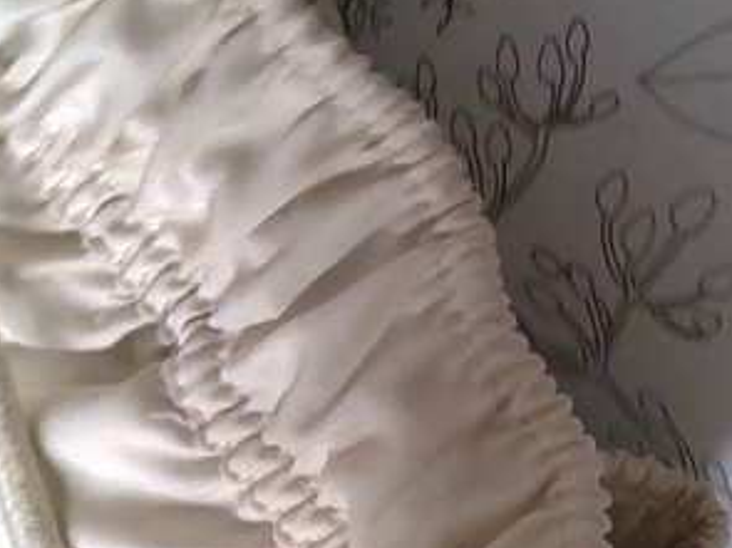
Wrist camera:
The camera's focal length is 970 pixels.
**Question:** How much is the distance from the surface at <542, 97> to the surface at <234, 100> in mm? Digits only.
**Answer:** 34

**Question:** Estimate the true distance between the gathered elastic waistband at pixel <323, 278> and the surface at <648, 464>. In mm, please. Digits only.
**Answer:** 43

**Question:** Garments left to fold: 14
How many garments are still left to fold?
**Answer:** 14 garments

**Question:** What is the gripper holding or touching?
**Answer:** No gripper can be seen in the photo, so it isn't clear whether it is holding or touching anything.

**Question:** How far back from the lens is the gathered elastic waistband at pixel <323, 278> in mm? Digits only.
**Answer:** 109

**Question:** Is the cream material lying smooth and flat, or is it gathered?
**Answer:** Gathered and wrinkled

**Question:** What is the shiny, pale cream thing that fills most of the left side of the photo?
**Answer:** Satiny fabric

